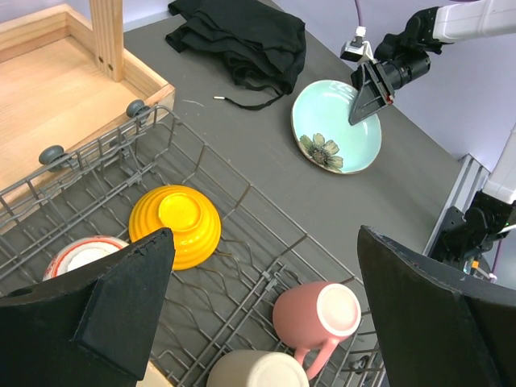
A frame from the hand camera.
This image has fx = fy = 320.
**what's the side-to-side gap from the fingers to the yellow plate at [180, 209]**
Left 10.9 centimetres

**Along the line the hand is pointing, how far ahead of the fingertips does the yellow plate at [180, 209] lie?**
Roughly 16.6 centimetres

